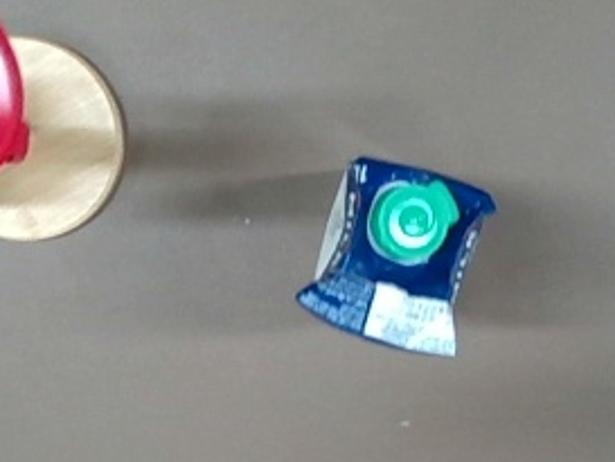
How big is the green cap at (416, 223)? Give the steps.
Actual size ≈ 3.5 cm
Edges: (368, 223), (453, 223)
Size in pixels = 453 - 368 = 85 px
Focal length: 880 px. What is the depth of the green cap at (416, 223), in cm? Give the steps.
Distance from the camera = focal length × actual size / size in pixels = 880 × 3.5 / 85 = 36.2 cm
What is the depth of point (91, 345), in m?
0.565
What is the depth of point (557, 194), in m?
0.549
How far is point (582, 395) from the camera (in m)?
0.568
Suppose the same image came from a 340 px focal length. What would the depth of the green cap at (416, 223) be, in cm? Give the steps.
Distance from the camera = focal length × actual size / size in pixels = 340 × 3.5 / 85 = 14.0 cm
